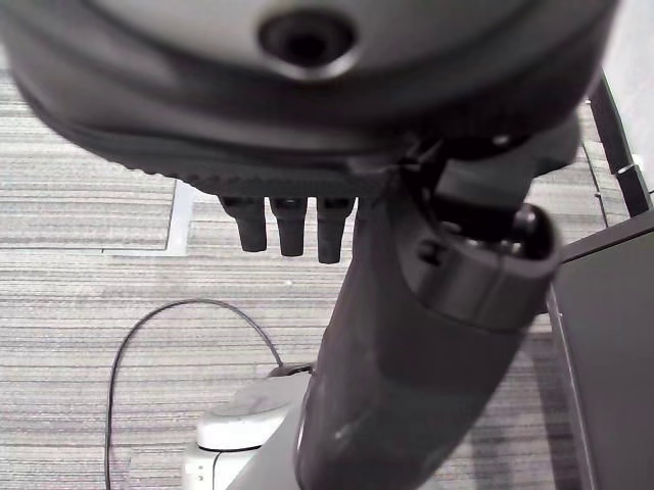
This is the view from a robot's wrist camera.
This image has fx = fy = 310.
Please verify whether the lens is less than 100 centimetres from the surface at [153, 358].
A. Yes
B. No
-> A.
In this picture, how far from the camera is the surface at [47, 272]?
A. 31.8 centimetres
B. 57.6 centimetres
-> B.
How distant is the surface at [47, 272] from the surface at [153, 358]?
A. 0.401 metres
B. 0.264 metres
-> B.
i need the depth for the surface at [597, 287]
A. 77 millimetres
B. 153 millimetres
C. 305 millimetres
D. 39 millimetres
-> C.
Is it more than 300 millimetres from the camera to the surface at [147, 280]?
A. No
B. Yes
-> B.
